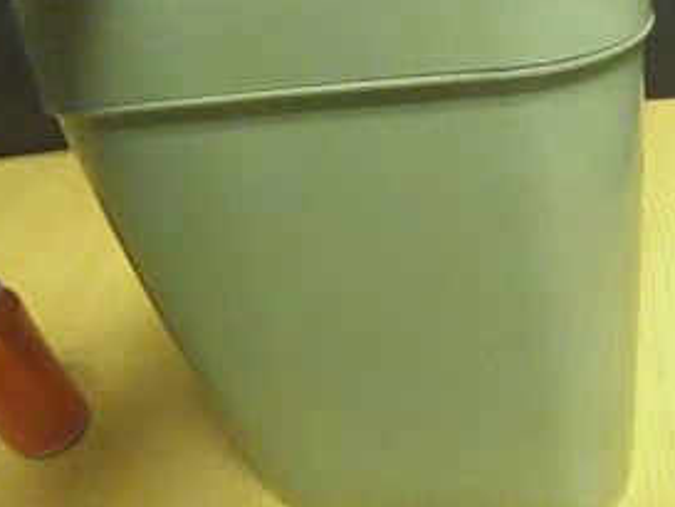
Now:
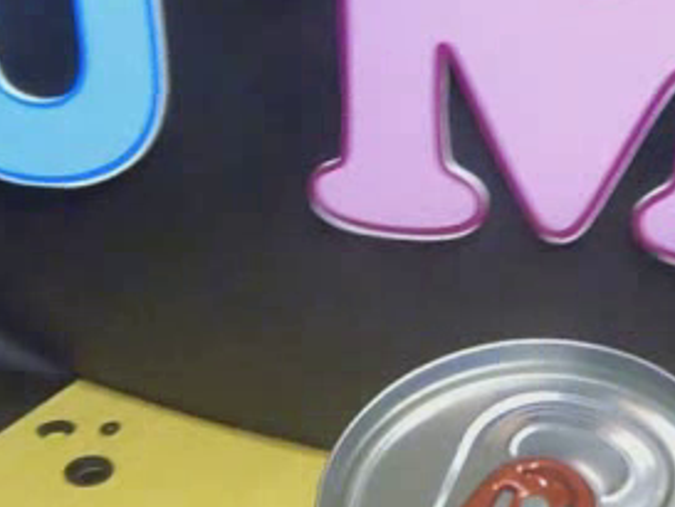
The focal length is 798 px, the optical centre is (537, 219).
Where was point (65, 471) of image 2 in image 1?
out of view
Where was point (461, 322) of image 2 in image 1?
out of view
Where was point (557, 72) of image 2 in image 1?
out of view
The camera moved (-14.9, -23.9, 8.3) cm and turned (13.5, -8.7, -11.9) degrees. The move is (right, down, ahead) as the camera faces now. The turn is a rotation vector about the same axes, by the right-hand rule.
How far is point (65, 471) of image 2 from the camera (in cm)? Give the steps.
Same point in image 1: out of view, so can't triangulate
Depth by eye ≈ 66.3 cm
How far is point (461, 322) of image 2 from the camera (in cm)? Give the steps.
Same point in image 1: out of view, so can't triangulate
Depth by eye ≈ 54.0 cm
